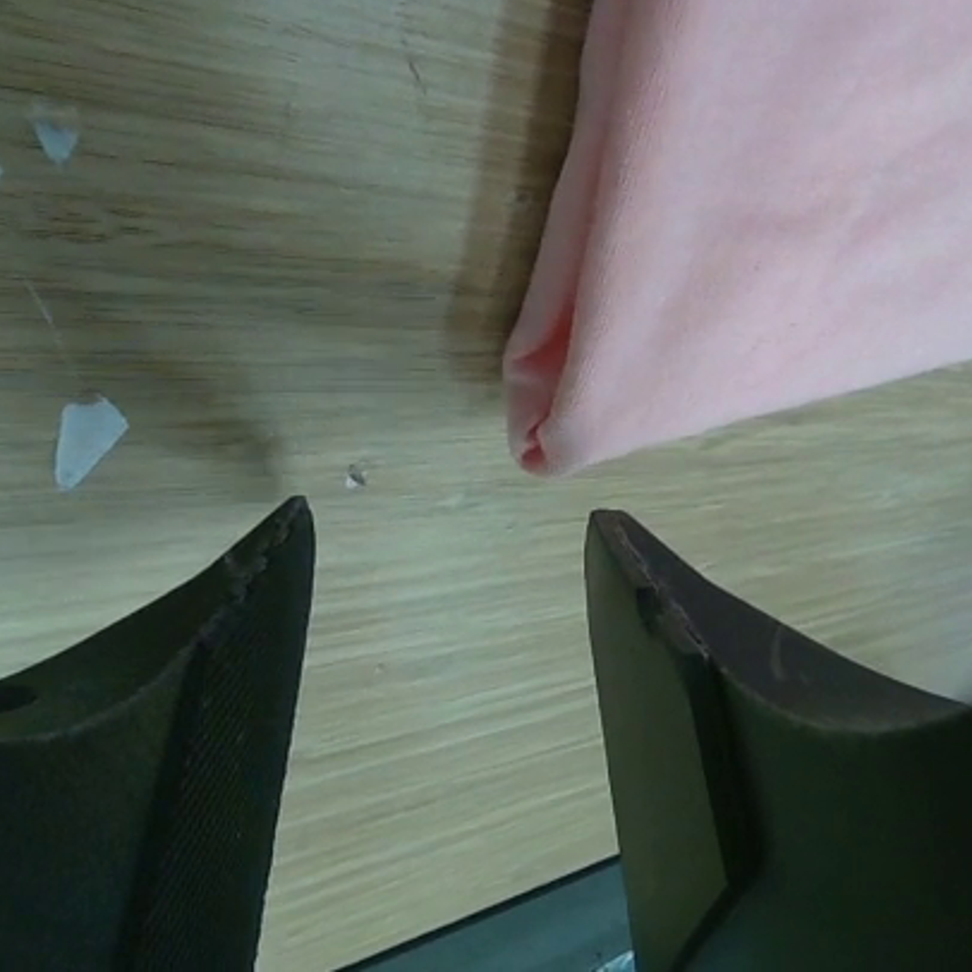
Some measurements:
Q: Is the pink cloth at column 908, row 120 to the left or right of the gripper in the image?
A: right
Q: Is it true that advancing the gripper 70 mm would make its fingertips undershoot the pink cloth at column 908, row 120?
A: no
